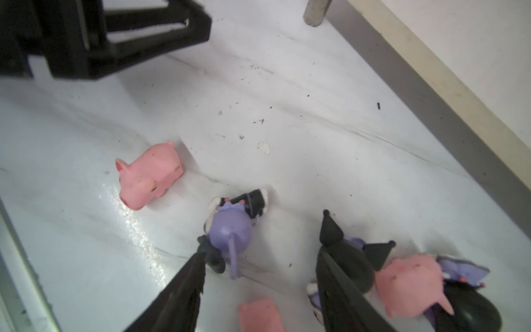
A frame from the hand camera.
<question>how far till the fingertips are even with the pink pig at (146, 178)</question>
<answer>Around 43 millimeters forward.</answer>
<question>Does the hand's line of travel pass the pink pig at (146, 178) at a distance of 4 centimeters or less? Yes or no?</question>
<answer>no</answer>
